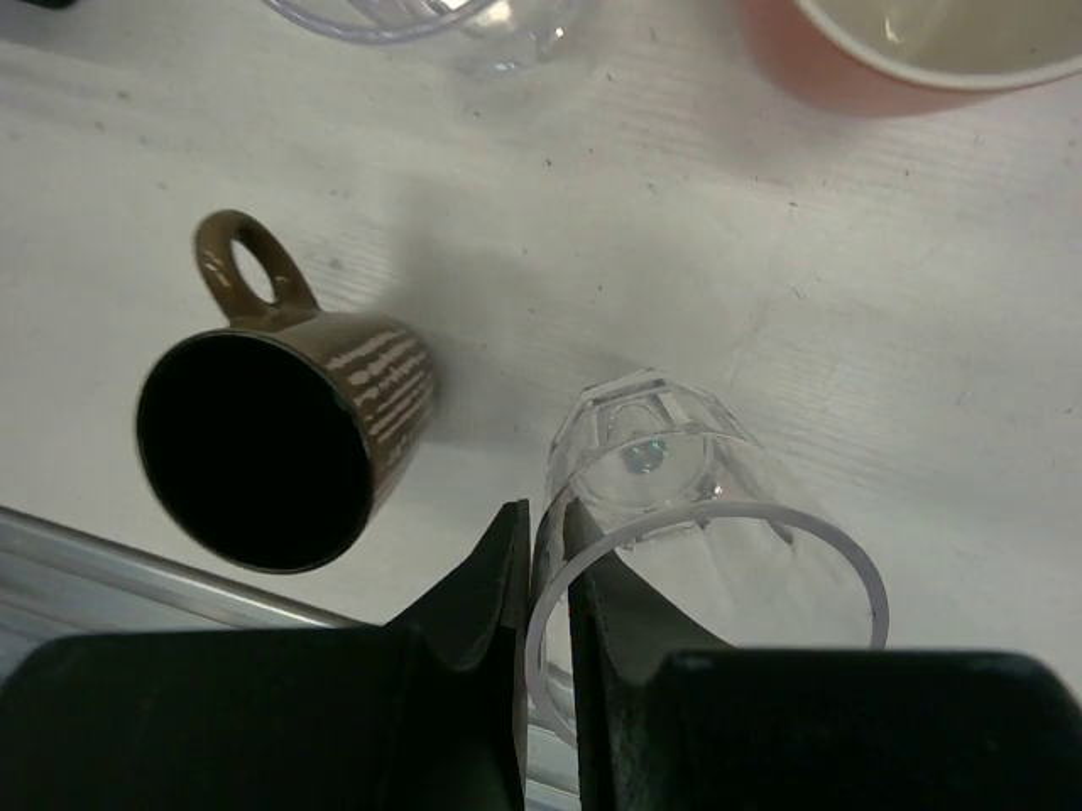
Input: 4in: is the brown cup at <279, 421> wider than that?
Output: no
Input: If you measured straight from the brown cup at <279, 421> to the mug at <854, 58> with a ruler, what would you get? A rough figure will do. Reply in plain English.
Output: My estimate is 7in.
